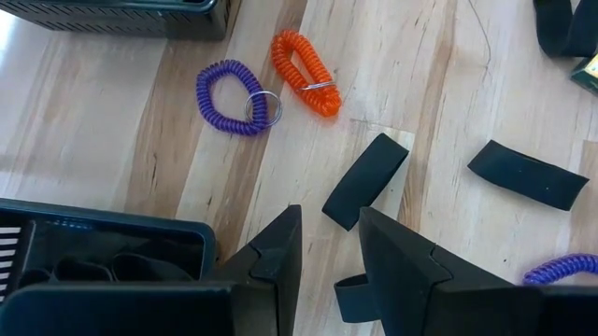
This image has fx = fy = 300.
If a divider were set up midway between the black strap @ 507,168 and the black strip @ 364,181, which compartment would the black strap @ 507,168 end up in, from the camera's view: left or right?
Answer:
right
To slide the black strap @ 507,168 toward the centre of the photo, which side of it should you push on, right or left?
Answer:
right
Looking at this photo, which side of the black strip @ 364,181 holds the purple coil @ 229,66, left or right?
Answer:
left
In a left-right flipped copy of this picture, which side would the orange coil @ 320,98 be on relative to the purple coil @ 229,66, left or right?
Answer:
left
